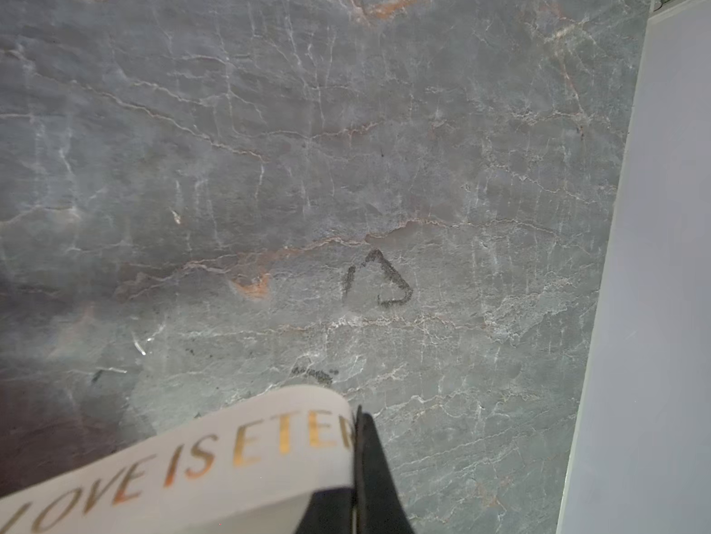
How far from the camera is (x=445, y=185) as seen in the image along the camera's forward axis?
203mm

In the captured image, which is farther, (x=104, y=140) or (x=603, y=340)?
(x=603, y=340)

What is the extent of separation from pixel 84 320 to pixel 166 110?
0.09 metres

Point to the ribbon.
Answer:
(195, 467)

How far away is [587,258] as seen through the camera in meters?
0.27

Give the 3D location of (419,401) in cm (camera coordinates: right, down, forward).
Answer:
(4.5, 8.7, 21.5)

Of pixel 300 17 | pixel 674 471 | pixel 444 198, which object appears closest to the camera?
pixel 300 17

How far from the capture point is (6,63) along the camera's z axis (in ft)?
0.38

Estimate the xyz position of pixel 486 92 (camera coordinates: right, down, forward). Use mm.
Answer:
(90, -113, 208)

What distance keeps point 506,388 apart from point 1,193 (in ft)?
1.03

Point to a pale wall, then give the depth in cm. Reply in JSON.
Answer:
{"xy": [690, 279], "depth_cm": 28.9}

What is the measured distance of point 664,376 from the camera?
0.992ft

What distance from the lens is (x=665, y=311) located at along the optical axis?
0.30 metres

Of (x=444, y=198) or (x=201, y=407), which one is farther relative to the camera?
(x=444, y=198)

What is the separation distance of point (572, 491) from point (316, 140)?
0.46m

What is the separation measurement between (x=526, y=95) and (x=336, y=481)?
0.853ft

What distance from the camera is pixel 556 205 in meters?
0.25

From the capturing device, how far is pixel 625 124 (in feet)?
0.90

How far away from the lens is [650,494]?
0.31m
